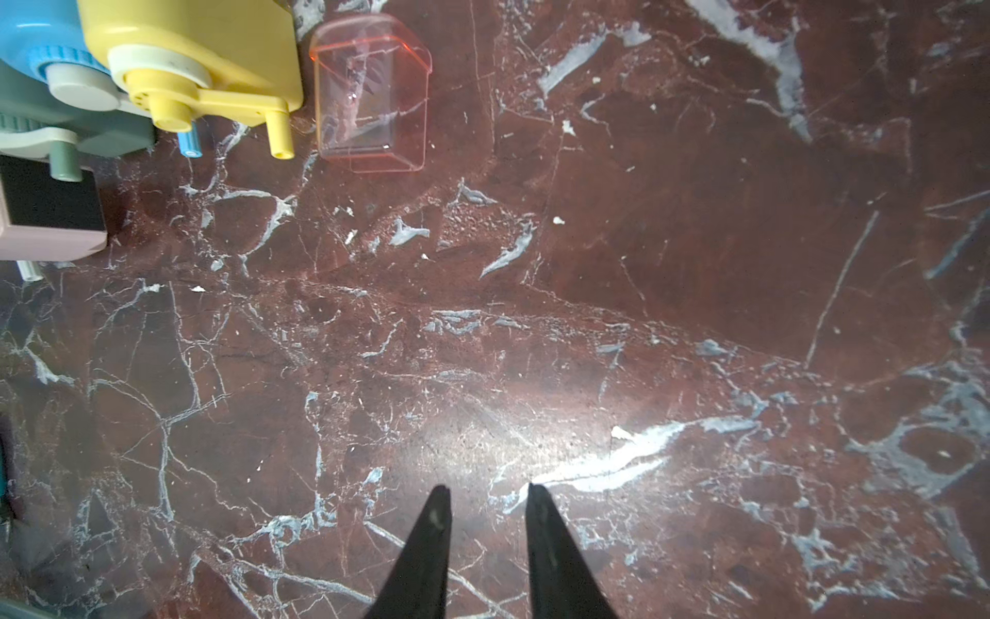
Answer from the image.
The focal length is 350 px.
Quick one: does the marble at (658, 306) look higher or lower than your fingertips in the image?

Higher

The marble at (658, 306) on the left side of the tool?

No

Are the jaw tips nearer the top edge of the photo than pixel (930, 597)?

Yes

